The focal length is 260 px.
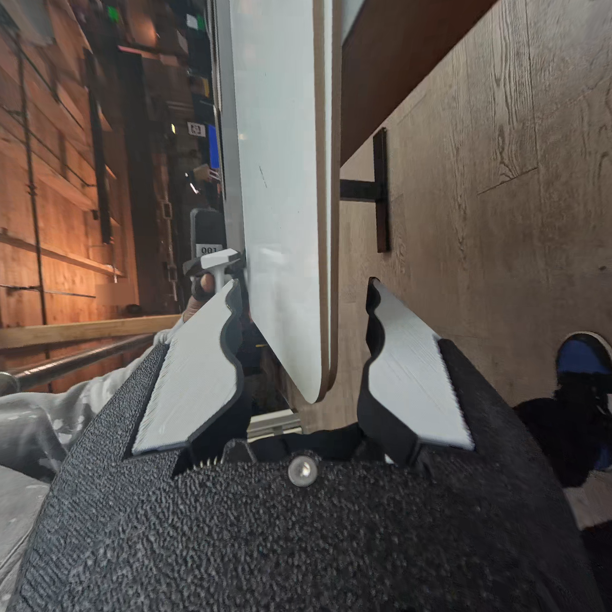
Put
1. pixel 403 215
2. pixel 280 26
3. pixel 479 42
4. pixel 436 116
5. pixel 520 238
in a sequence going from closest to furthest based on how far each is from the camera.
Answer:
pixel 280 26
pixel 520 238
pixel 479 42
pixel 436 116
pixel 403 215

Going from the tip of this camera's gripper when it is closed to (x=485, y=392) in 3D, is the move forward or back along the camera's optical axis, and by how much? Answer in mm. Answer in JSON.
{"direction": "back", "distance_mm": 80}

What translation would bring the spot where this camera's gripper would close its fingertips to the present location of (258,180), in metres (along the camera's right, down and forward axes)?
(-0.032, -0.069, 0.018)

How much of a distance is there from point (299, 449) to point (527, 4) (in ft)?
3.807

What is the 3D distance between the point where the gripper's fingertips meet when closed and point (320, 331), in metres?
0.064

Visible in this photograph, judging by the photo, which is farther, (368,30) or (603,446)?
(603,446)

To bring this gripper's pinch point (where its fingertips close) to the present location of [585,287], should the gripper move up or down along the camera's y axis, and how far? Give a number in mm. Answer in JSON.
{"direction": "up", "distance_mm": 28}

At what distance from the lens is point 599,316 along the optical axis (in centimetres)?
56.9

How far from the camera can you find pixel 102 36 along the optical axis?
14.789 feet

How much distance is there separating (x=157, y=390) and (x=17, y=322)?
5.145m

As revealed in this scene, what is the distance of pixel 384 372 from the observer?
0.259ft

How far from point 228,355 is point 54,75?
697.9cm

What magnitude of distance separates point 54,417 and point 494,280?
104.8 cm

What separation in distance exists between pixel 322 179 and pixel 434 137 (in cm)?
114.0

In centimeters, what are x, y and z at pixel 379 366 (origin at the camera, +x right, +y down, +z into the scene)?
(2.3, 1.9, 8.1)

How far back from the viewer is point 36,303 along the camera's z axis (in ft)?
12.503

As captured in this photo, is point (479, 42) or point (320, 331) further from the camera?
point (479, 42)

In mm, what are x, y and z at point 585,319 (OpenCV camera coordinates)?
(644, 31, 592)

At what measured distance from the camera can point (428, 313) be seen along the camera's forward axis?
1.047 m

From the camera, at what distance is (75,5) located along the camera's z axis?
4.329 m

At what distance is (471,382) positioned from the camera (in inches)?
2.97

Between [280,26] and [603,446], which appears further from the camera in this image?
[603,446]

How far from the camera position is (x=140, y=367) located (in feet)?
0.263

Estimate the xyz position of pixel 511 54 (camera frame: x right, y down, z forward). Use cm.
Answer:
(55.2, -67.7, 69.0)

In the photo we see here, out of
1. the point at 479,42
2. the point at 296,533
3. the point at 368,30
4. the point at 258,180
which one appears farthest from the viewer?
the point at 479,42

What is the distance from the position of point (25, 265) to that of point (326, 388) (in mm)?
5440

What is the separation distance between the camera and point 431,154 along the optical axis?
965 mm
